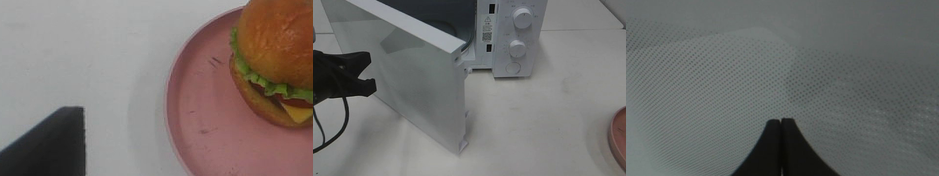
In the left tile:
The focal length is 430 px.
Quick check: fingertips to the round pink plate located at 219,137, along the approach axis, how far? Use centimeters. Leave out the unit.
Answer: 20.1
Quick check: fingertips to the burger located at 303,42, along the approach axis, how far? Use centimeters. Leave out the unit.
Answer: 17.7
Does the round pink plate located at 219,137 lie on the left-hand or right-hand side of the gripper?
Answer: right
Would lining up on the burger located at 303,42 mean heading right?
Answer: yes
